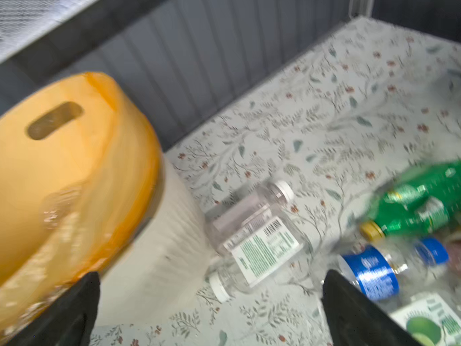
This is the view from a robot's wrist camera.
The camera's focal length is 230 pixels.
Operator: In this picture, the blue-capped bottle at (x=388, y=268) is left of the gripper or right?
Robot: Right.
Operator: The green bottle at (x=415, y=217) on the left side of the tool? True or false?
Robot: False.
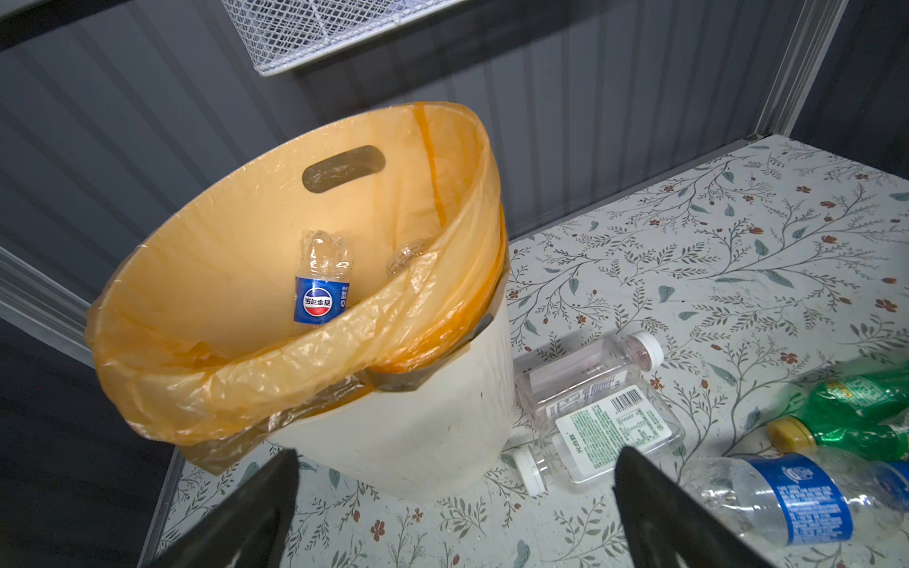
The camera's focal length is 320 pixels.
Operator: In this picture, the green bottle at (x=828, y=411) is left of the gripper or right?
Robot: Right.
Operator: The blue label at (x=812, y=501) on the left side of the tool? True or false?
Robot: False.
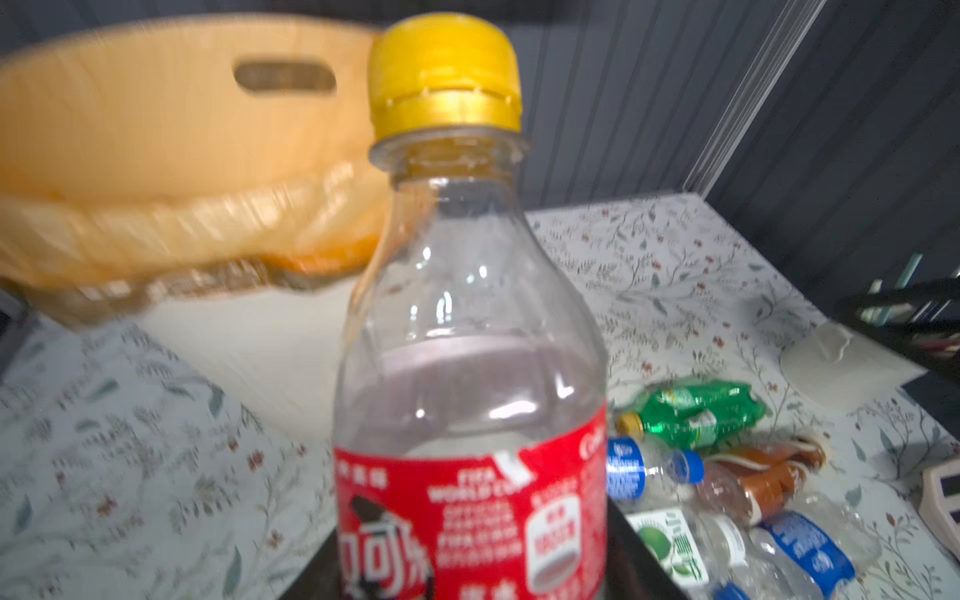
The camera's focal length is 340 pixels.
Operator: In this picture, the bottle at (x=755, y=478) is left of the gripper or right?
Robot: Right.
